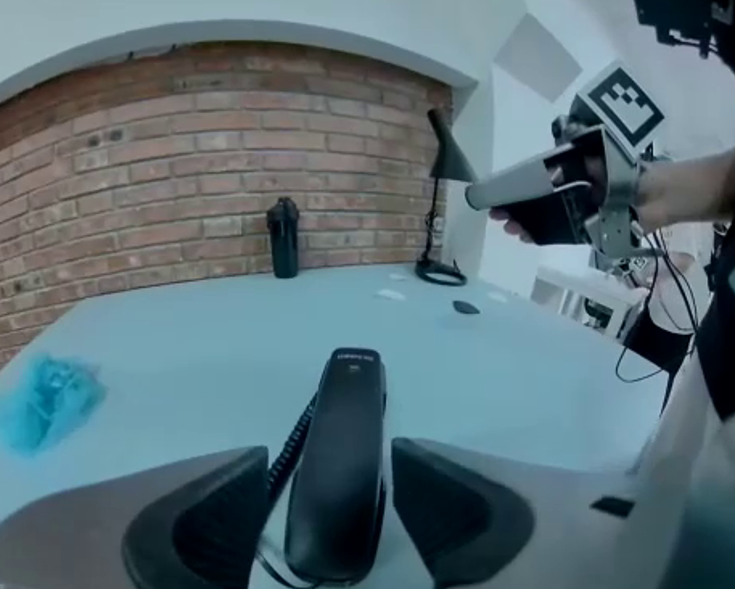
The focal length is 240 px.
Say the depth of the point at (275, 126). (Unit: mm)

580mm.

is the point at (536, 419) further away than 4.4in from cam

Yes.

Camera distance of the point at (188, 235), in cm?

55.4cm.

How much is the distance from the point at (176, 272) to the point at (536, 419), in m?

0.828m.

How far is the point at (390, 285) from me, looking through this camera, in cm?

63.3cm.

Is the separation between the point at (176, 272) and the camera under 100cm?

Yes.

